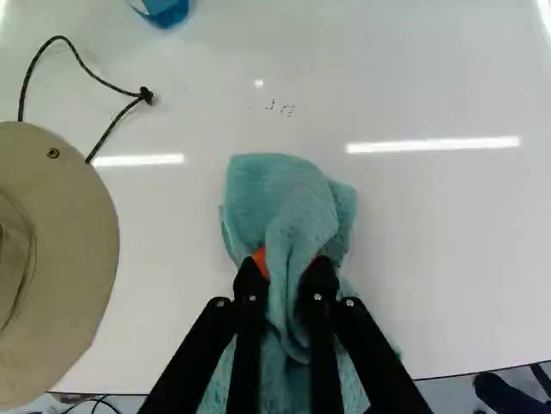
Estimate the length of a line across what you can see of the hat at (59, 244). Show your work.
Actual size ≈ 27.4 cm
Opposite edges: (59, 137), (59, 379)
Size in pixels = 379 - 137 = 242 px
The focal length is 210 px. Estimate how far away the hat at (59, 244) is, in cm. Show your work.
Depth = focal length · actual size / size in pixels = 210 · 27.4 / 242 = 23.8 cm
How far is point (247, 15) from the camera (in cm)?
25.9
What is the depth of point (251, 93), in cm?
24.5
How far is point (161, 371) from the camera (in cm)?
20.6
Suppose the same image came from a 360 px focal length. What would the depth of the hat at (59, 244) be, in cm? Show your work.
Depth = focal length · actual size / size in pixels = 360 · 27.4 / 242 = 40.8 cm
